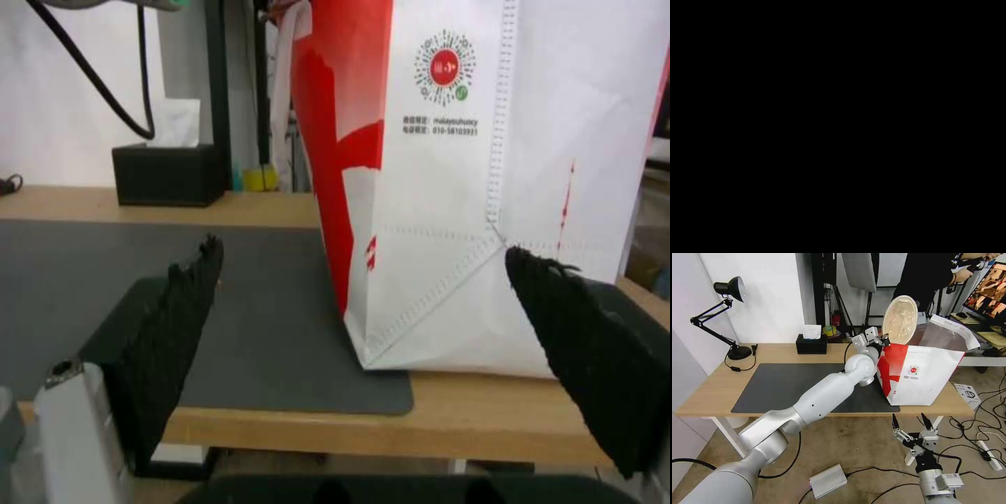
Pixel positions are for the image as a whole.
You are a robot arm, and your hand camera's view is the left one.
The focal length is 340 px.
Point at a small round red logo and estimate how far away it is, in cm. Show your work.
Position in the image: (446, 67)
Opposite edges: (430, 67), (460, 67)
Size in the image = 460 − 430 = 30 px
True size ≈ 2.2 cm
Distance = focal length × true size / size in the image = 340 × 2.2 / 30 = 24.9 cm
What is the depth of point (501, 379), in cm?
31.5
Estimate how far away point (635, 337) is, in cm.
7.5
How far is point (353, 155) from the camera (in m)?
0.282
